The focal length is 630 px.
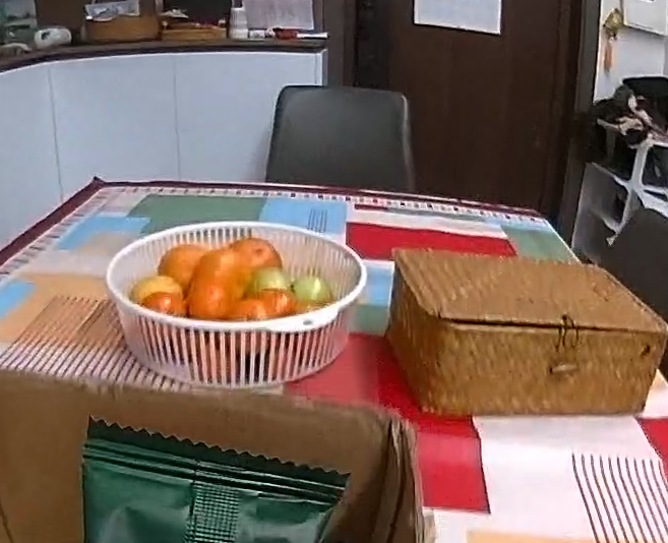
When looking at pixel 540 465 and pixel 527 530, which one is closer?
pixel 527 530

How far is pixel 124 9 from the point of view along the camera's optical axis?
2057mm

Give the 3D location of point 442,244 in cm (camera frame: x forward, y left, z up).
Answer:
(96.2, -16.9, 4.5)

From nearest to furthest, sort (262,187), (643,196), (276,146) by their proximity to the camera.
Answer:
(262,187) → (276,146) → (643,196)

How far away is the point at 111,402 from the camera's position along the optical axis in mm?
283

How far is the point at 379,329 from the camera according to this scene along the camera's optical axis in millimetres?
680

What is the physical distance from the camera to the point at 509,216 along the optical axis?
3.765ft

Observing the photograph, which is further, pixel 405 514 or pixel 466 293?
pixel 466 293

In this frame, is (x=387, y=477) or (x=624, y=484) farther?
(x=624, y=484)

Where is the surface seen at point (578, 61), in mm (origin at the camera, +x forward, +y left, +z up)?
(2137, -931, 803)

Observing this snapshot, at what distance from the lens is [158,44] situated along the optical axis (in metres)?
1.89

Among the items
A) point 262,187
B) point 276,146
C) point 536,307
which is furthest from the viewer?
point 276,146

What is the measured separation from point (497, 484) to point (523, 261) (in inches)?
10.69

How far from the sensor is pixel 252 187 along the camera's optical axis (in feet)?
3.88

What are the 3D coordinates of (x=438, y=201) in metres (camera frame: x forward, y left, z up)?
(1.179, -0.200, 0.135)

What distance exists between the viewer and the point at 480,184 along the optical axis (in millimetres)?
2510

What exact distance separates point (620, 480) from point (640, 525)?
5.3cm

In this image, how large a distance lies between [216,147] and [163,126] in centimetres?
18.9

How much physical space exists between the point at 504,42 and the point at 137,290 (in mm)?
2094

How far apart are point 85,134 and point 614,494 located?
196.1 cm

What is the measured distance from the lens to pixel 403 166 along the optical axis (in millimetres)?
1703

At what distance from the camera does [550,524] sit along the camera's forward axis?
0.42 metres

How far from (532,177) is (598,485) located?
216.8 centimetres
